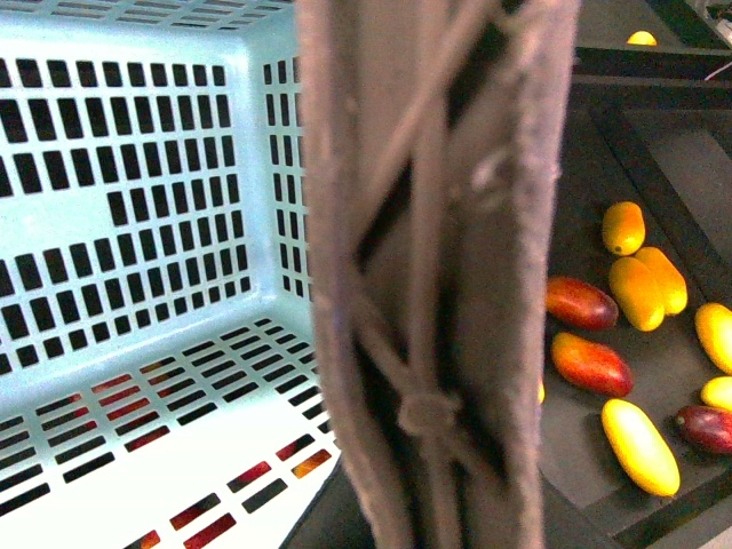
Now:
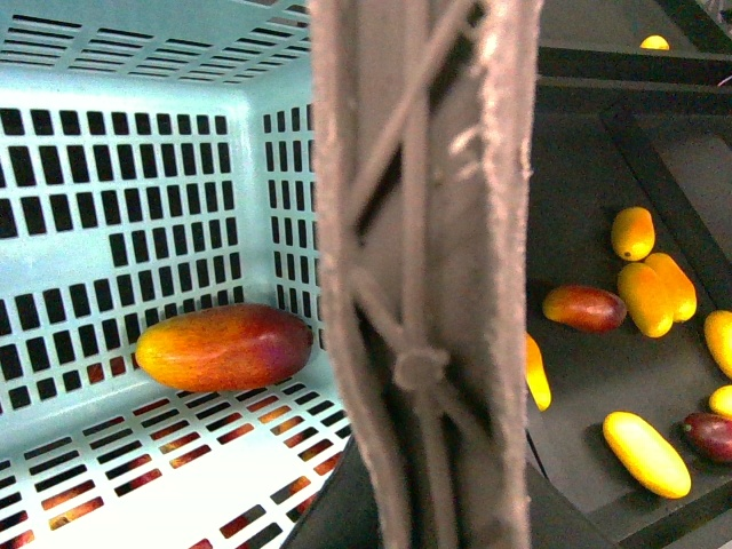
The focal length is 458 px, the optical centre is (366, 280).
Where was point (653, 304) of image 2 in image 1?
[645, 298]
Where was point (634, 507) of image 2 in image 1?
[627, 501]
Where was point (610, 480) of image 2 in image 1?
[603, 475]
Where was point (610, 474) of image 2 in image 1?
[603, 467]
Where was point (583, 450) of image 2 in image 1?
[577, 443]
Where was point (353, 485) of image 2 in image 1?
on the gripper
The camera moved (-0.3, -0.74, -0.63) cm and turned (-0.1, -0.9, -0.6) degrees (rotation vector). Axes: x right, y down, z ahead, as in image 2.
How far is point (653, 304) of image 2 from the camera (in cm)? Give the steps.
Same point in image 1: (645, 298)
Lens distortion: small
With the camera's turn undone = (645, 298) rotated by (0.1, 0.9, 0.6) degrees = (655, 300)
Disparity in y = 300 − 304 = -4 px, too small to triangulate
Depth ≈ 66.3 cm
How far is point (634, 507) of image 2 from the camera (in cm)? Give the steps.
Same point in image 1: (627, 501)
Lens distortion: small
With the camera's turn undone = (627, 501) rotated by (0.1, 0.9, 0.6) degrees = (634, 505)
Disparity in y = 505 − 507 = -2 px, too small to triangulate
Depth ≈ 54.3 cm
